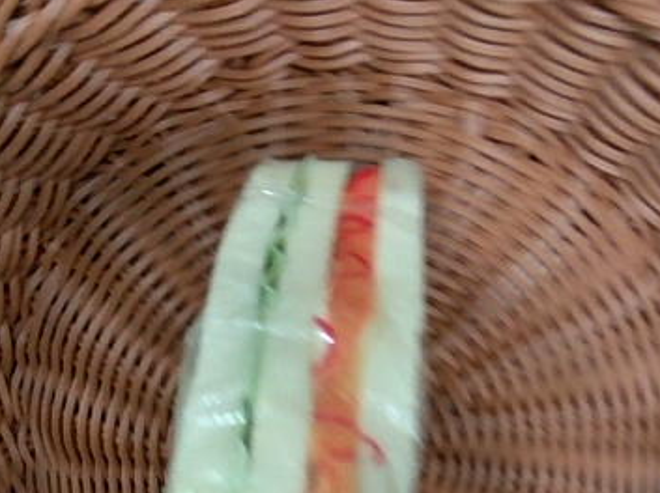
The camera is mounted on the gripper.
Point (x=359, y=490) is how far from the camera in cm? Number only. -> 13.7
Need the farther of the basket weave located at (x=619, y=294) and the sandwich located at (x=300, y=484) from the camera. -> basket weave
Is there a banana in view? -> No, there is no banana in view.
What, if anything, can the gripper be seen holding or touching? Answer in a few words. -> No gripper is visible
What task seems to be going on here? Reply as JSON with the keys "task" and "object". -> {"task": "picking up an item from a basket or placing it in one", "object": "wrapped sandwich"}
